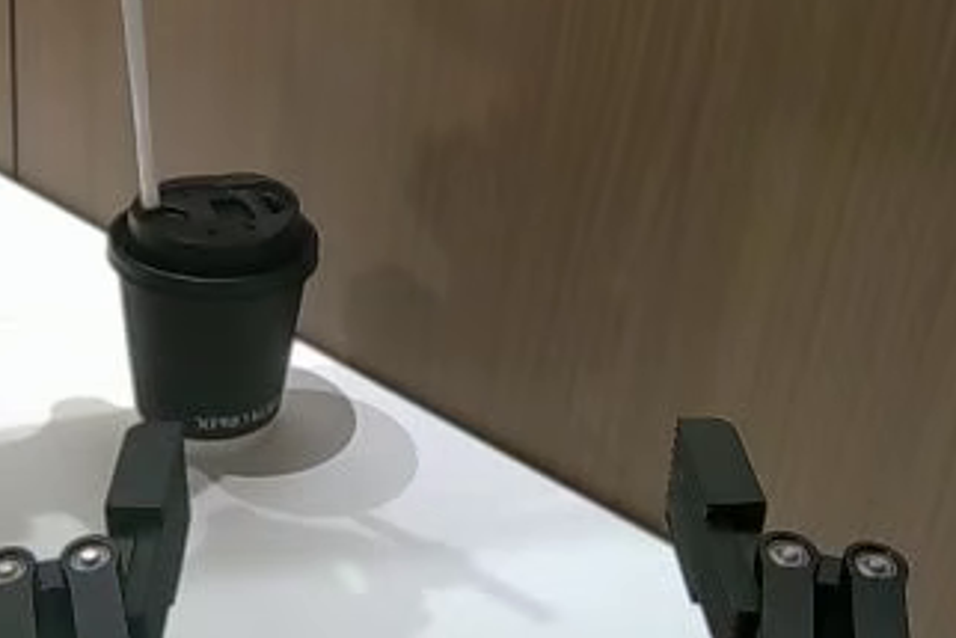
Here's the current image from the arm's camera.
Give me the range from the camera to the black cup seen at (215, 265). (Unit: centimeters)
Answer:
46.1
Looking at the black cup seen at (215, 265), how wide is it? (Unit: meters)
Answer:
0.070
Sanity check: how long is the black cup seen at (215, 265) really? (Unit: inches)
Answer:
4.4
